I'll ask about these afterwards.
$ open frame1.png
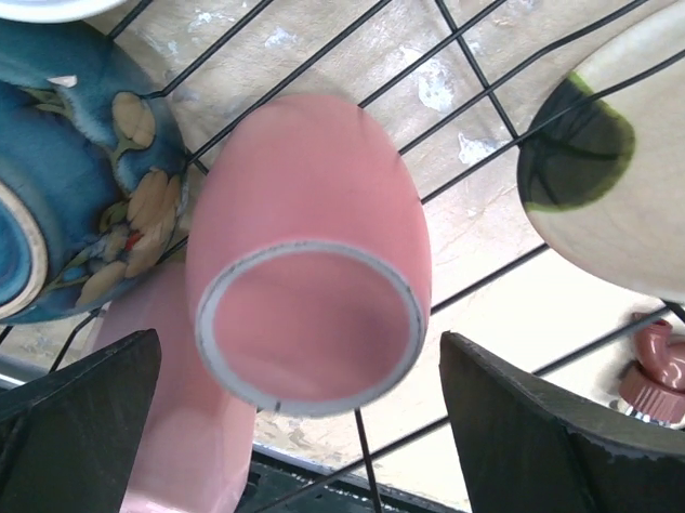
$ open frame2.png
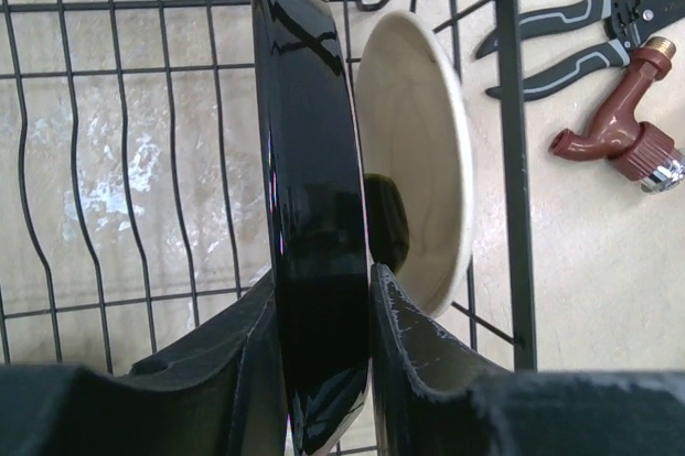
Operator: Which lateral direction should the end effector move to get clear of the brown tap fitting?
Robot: left
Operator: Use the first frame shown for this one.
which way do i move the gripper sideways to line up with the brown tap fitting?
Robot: right
